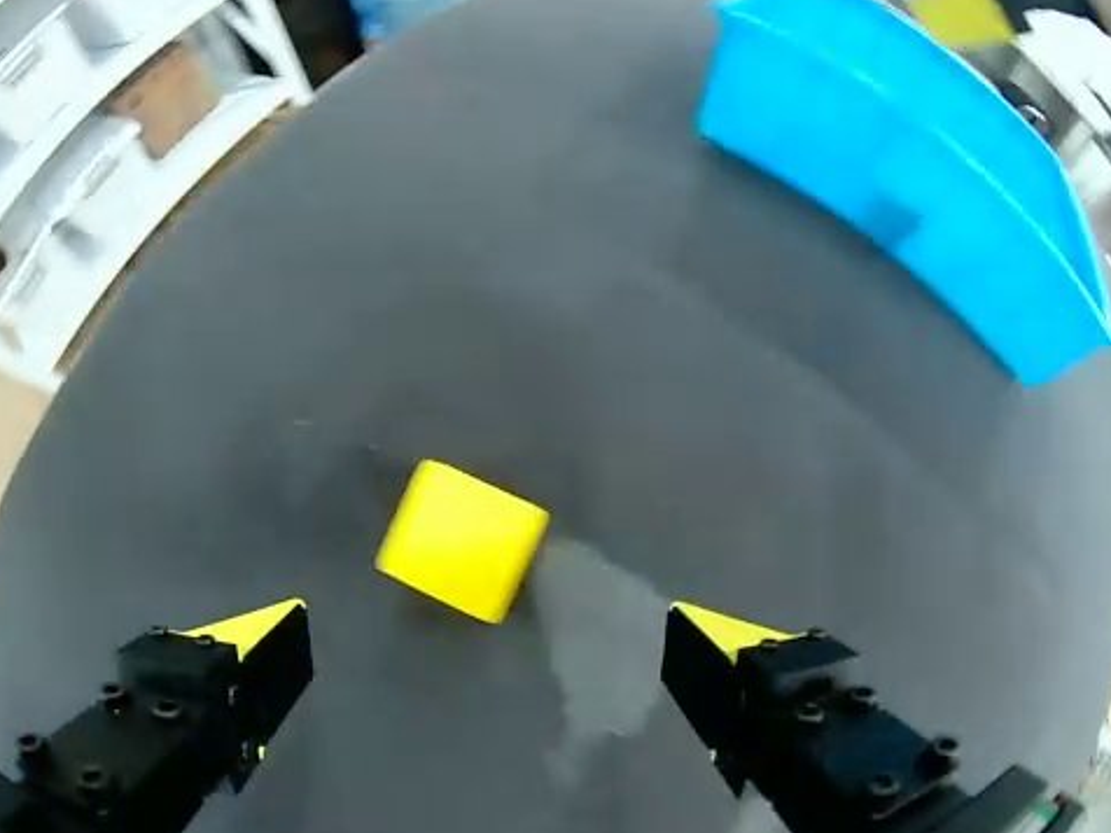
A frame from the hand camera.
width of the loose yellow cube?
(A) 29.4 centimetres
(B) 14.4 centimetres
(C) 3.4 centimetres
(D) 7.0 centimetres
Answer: (C)
